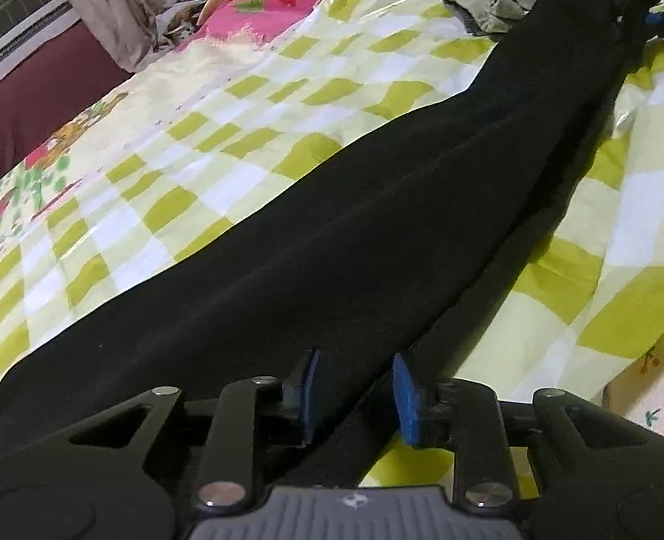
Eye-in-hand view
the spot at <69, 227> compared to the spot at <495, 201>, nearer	spot at <495, 201>
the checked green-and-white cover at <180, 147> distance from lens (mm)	545
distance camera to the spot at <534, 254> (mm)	223
